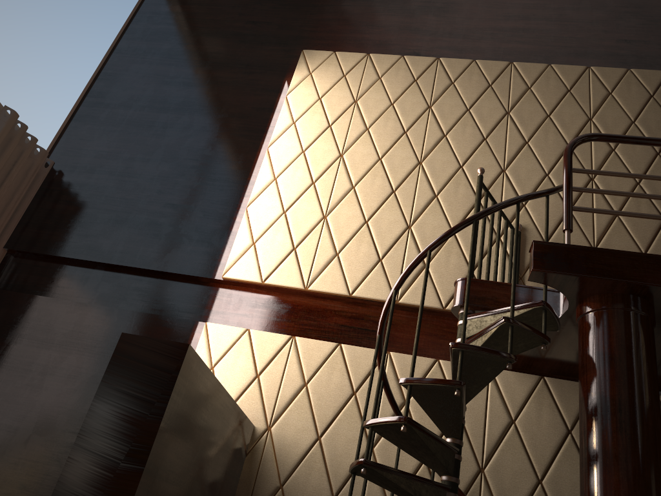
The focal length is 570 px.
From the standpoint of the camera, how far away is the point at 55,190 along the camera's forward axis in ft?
14.9

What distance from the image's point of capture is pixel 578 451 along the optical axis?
10.1ft

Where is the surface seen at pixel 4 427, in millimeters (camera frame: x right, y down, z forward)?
(-2010, 1104, 3527)

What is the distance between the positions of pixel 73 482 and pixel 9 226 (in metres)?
2.91

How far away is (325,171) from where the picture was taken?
4.34 m

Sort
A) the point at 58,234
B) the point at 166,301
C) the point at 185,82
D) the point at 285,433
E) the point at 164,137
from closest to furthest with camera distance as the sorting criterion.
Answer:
1. the point at 285,433
2. the point at 166,301
3. the point at 58,234
4. the point at 164,137
5. the point at 185,82

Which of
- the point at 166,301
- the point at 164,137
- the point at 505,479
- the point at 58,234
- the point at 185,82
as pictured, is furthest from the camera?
the point at 185,82

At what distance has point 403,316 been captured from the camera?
3725 millimetres

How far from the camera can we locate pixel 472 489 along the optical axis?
9.99 feet

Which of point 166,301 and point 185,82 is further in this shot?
point 185,82

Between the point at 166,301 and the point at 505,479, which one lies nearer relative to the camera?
the point at 505,479

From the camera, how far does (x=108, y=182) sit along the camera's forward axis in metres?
4.53

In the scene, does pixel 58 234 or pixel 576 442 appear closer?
pixel 576 442

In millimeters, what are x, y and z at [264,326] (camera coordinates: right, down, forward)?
(-434, 519, 3788)

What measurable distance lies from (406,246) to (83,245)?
2.36m

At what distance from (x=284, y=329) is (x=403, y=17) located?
3183 mm

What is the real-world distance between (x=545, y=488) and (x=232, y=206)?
275 cm

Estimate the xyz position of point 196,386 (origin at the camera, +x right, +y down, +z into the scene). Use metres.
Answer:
(-0.57, 0.59, 2.44)

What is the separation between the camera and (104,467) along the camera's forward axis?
2089 mm

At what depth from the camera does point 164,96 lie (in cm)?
501

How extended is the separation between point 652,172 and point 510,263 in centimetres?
135

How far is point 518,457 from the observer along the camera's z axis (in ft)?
10.2

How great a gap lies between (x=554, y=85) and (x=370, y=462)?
3.46 metres
